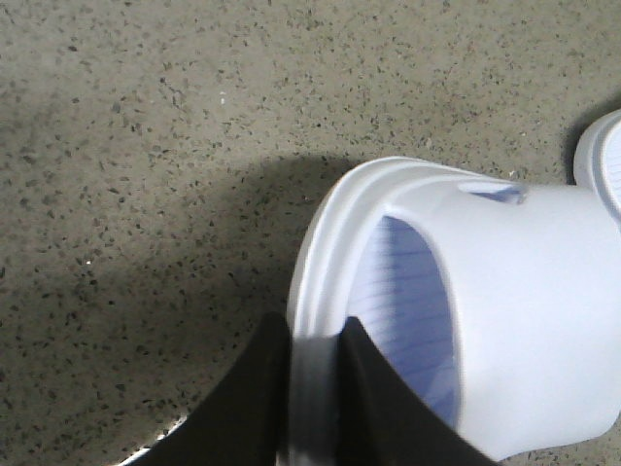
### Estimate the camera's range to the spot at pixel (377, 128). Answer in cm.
22.9cm

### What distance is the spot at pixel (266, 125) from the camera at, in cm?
20.3cm

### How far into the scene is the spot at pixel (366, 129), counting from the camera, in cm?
22.6cm

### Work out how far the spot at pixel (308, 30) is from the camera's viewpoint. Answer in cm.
21.9cm

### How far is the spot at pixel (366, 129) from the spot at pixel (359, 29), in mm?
51mm

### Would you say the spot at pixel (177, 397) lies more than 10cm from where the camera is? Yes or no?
yes

